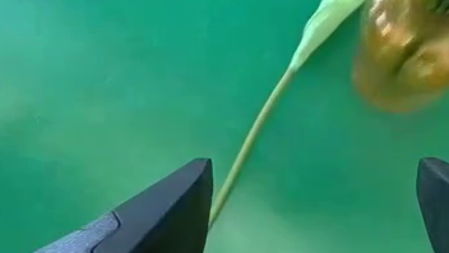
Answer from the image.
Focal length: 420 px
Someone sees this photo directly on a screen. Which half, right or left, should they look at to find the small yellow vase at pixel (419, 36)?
Right.
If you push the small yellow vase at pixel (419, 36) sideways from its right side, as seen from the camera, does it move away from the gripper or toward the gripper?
Toward the gripper.
